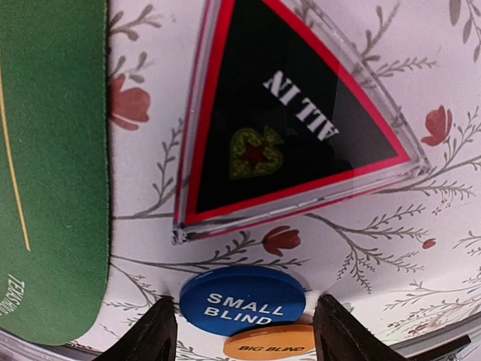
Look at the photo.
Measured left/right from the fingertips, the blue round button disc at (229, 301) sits 0.6 cm left.
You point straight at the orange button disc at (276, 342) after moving 1.4 cm right and 2.1 cm down.
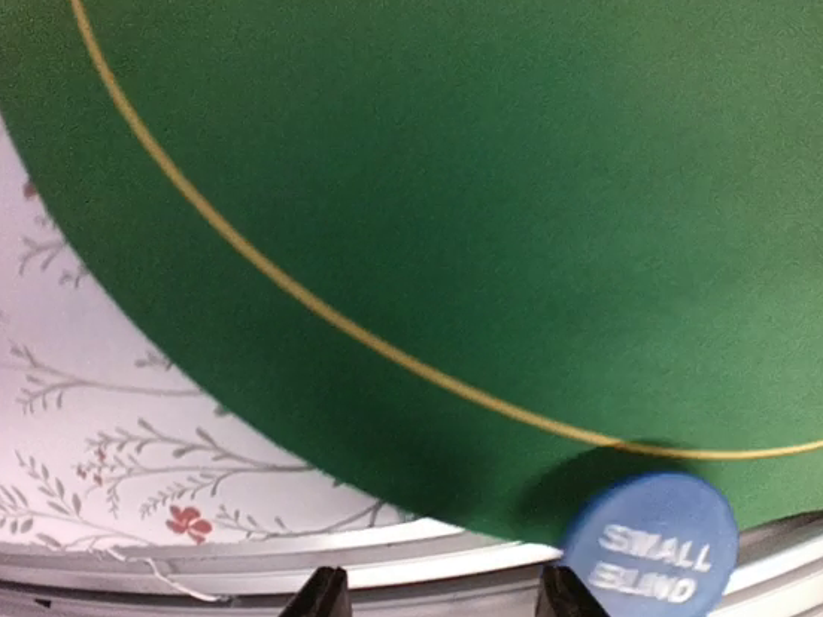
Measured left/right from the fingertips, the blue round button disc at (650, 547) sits 4.7 cm right.
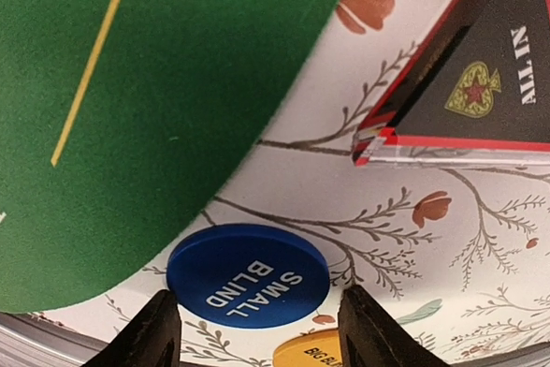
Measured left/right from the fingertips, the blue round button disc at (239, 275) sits 0.6 cm left.
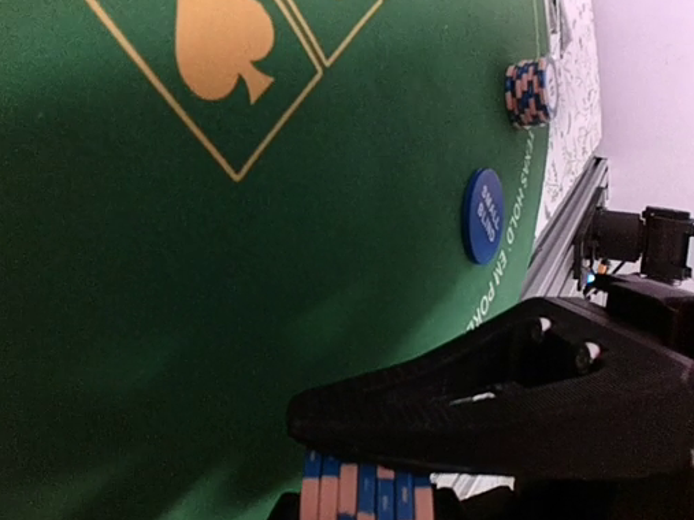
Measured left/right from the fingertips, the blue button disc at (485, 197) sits 5.7 cm right.
